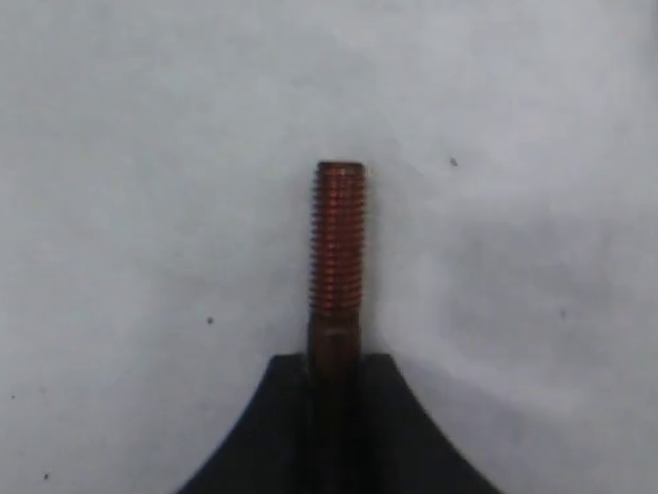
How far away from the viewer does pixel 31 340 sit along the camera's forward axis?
13.9 centimetres

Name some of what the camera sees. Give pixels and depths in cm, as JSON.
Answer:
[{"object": "white table", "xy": [98, 131], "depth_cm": 12.4}, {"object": "copper-coloured bolt", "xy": [338, 226], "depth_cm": 11.2}]

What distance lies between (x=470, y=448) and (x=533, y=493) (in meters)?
0.01

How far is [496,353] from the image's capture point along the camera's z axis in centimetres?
11.9

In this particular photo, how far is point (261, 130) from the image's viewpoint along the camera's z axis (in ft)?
0.39

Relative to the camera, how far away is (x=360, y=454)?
109 mm

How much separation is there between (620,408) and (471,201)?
0.05 metres

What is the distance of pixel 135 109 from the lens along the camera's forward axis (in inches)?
4.79

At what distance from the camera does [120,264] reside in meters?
0.13

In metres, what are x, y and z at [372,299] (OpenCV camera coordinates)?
(0.008, 0.010, 0.121)

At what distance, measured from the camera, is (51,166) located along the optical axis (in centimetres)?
12.8

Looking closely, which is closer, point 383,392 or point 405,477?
point 405,477

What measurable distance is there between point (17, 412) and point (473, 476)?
4.25 inches

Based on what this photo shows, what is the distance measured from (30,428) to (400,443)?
0.10 m

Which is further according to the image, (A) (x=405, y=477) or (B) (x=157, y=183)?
(B) (x=157, y=183)

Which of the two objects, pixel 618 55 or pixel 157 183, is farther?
pixel 157 183

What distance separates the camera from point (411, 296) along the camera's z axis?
120 mm

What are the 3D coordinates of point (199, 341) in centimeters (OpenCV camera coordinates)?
(-2.7, 1.9, 13.1)
